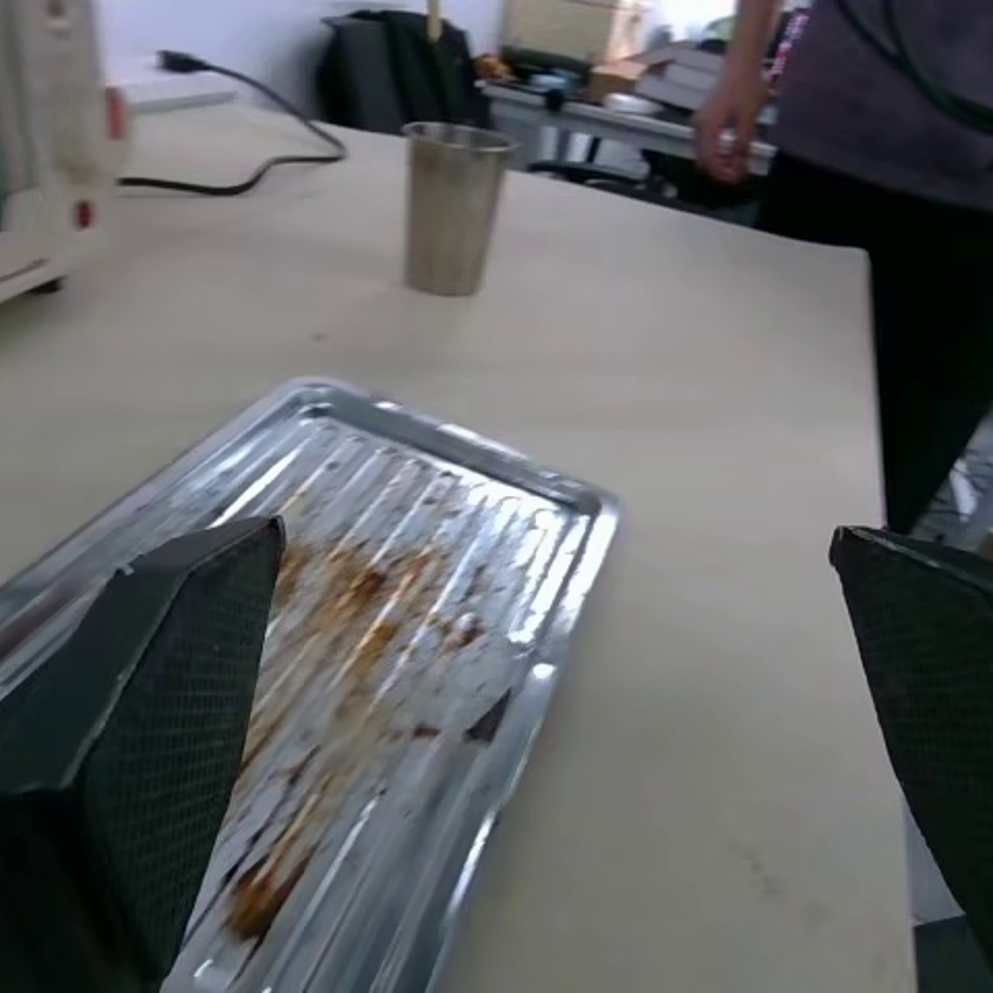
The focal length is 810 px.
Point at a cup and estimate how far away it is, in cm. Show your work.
Position in the image: (458, 164)
Opposite edges: (459, 125), (459, 294)
Size in pixels = 294 - 125 = 169 px
True size ≈ 9.8 cm
Depth = focal length × true size / size in pixels = 810 × 9.8 / 169 = 47.0 cm
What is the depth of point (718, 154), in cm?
83.5
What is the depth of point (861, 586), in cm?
9.7
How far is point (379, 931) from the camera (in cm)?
16.6
